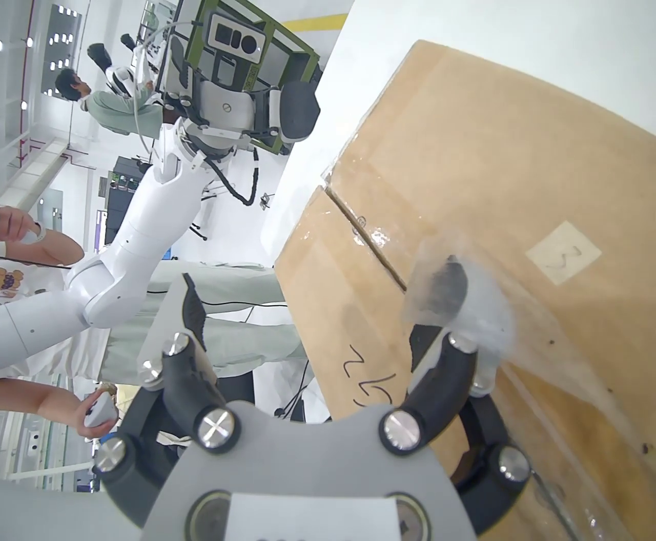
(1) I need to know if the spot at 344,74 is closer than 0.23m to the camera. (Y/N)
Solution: N.
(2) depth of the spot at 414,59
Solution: Approx. 15.0cm.
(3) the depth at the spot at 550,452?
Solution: Approx. 9.1cm.
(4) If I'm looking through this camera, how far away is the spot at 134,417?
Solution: Approx. 6.8cm.
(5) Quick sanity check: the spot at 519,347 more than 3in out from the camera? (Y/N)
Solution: Y.
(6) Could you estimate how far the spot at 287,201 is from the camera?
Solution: Approx. 57.2cm.
